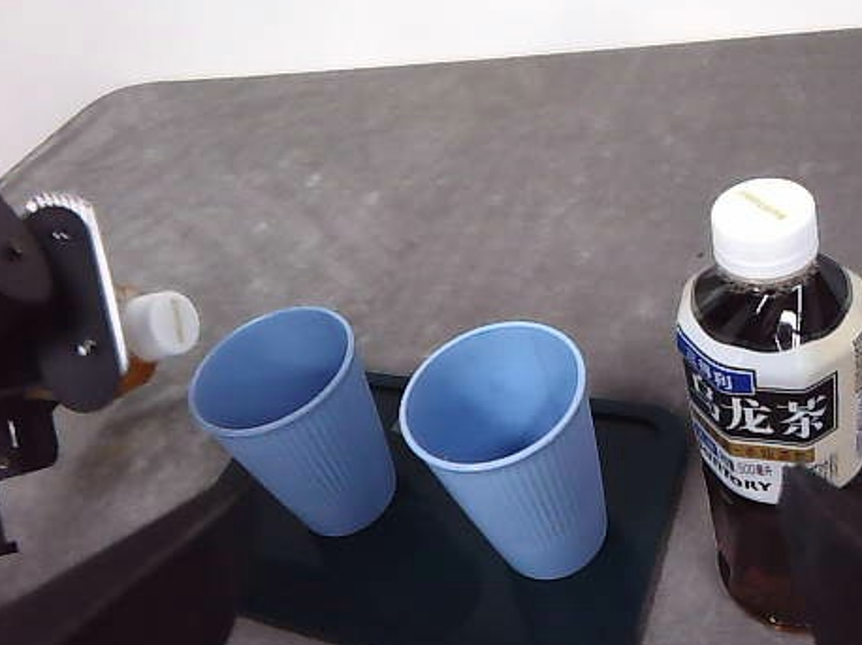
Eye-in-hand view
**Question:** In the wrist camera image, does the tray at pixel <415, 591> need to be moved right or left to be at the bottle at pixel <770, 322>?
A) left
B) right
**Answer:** B)

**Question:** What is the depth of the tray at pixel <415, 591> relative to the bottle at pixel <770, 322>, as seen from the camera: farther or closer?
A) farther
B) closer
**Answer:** A)

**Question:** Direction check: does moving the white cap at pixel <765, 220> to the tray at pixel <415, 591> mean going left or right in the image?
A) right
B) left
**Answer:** B)

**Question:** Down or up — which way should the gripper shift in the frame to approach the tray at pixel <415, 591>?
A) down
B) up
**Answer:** A)

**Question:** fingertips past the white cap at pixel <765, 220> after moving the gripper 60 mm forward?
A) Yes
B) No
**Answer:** B)

